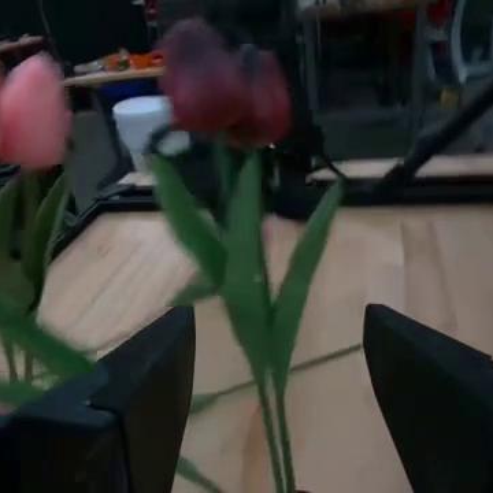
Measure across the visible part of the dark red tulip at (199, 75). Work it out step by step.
Real size ≈ 3.2 cm
Edge pixels: (163, 89), (237, 62)
Size in the image = √((237 − 163)² + (89 − 62)²) = 79 px
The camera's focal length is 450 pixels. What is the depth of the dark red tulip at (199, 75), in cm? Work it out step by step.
Distance = focal length × real size ÷ size in the image = 450 × 3.2 ÷ 79 = 18.2 cm
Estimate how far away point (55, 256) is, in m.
0.72
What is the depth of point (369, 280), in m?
0.55
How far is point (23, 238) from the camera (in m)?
0.22
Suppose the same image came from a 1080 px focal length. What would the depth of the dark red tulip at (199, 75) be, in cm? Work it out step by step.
Distance = focal length × real size ÷ size in the image = 1080 × 3.2 ÷ 79 = 43.7 cm
